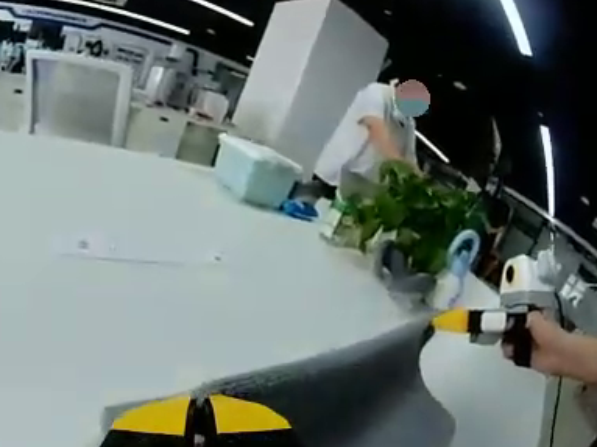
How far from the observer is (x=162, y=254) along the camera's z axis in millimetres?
424

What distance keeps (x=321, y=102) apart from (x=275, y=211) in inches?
111.75

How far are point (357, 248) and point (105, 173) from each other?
0.64 m

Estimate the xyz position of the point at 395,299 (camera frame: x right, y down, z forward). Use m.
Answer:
(0.215, 0.157, 0.682)

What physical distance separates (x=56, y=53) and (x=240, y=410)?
1.16 metres

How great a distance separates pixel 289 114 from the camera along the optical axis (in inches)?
128.91

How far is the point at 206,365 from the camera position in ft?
0.92

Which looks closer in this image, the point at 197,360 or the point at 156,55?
the point at 197,360

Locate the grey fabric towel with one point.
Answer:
(353, 405)

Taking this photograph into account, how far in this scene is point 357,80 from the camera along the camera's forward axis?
11.665ft

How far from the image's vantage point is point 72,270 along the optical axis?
0.30 metres

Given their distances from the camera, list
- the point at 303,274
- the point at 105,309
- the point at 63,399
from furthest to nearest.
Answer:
the point at 303,274
the point at 105,309
the point at 63,399

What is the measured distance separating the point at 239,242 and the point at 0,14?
21.834ft

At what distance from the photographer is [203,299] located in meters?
0.38

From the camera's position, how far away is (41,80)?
80.2 cm

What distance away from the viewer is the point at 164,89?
3.06m

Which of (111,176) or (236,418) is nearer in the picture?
(236,418)

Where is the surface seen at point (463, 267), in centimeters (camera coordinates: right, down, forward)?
(41.6, 9.6, 74.1)

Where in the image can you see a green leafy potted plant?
[421, 218]

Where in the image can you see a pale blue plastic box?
[257, 168]
